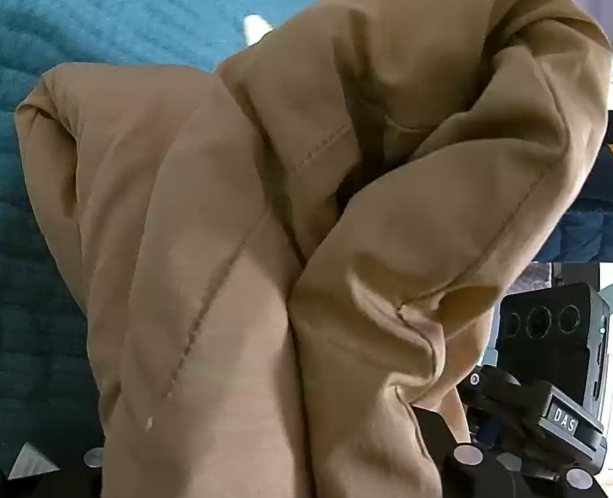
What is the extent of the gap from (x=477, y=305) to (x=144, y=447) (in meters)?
0.069

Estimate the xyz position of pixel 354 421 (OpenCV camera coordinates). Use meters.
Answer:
(0.009, 0.031, 0.068)

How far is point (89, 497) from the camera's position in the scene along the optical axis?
0.198ft

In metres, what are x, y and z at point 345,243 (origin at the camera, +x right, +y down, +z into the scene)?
(0.007, -0.001, 0.074)

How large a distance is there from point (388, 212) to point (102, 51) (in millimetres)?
209

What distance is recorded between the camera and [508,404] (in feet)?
0.493

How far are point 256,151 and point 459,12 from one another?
0.180ft

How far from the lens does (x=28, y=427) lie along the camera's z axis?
137 mm

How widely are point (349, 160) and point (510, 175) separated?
0.033 meters

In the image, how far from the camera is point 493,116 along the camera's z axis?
69 mm

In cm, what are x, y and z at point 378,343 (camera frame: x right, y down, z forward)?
(1.3, 1.7, 7.2)

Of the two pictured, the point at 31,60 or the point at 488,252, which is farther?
the point at 31,60

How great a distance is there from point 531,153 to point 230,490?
81mm

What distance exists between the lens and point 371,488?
63 mm

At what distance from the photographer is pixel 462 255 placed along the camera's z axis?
6.9cm

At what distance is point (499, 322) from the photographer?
0.700ft

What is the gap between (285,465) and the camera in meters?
0.064

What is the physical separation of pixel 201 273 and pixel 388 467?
1.97 inches

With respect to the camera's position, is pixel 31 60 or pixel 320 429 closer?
pixel 320 429

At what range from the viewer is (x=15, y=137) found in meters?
0.145
